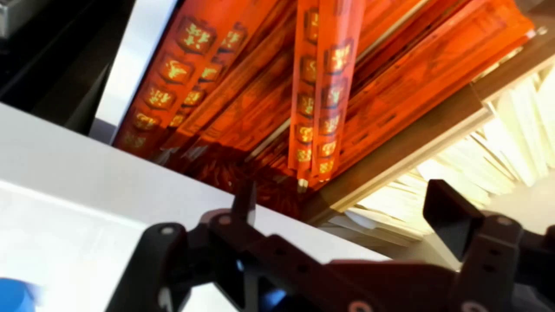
Who's farther from the camera here, pixel (488,181) or the wooden divider @ (408,149)?
(A) pixel (488,181)
(B) the wooden divider @ (408,149)
A

Who's farther from the camera here, pixel (177,178) or pixel (151,91)?
(A) pixel (177,178)
(B) pixel (151,91)
B

Who's farther from the camera here, pixel (285,211) or pixel (84,85)?
(A) pixel (84,85)
(B) pixel (285,211)
B

What's the depth to pixel (508,284)?
(A) 7.8cm
(B) 4.5cm
A

Between pixel (151,91) and the wooden divider @ (408,149), what's the distance?
(A) 18.6cm
(B) 10.4cm
(C) 33.3cm
A

Check whether the distance from the camera to pixel (295,276) is below 20cm.
(A) Yes
(B) No
A

